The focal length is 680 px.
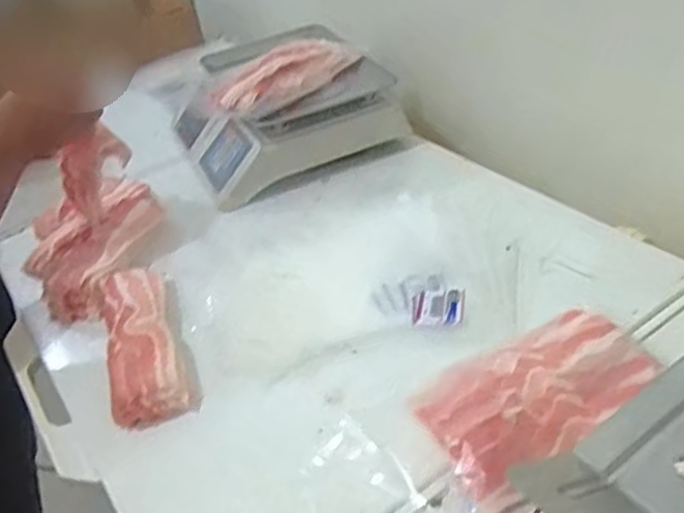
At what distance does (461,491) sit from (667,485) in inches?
6.78

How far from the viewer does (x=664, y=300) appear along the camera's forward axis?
732mm

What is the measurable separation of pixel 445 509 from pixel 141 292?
433 millimetres

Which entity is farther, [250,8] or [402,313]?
[250,8]

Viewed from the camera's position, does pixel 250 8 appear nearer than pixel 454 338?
No

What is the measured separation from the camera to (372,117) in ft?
3.365

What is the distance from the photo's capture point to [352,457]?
2.021 feet

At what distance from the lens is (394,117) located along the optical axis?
40.75 inches

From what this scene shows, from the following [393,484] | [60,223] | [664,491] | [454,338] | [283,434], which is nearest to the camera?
[664,491]

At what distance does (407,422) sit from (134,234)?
1.576ft

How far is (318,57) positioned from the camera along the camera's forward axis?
3.487 ft

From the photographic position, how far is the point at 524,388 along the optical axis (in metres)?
0.622

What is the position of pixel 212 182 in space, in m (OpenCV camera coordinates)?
(-0.199, -0.114, 1.037)

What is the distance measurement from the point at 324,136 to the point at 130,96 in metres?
0.474

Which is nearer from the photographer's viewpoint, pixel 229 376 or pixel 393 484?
pixel 393 484

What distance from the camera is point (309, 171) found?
1009 millimetres

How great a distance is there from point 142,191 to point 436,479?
64.3 centimetres

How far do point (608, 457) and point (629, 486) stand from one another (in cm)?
2.3

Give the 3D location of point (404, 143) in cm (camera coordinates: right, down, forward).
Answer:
(9.5, -17.3, 103.3)

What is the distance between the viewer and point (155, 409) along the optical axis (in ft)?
2.248

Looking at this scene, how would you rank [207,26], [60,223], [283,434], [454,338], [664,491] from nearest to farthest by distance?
[664,491], [283,434], [454,338], [60,223], [207,26]

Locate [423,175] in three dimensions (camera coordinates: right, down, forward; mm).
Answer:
(116, -115, 955)

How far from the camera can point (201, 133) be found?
44.47 inches
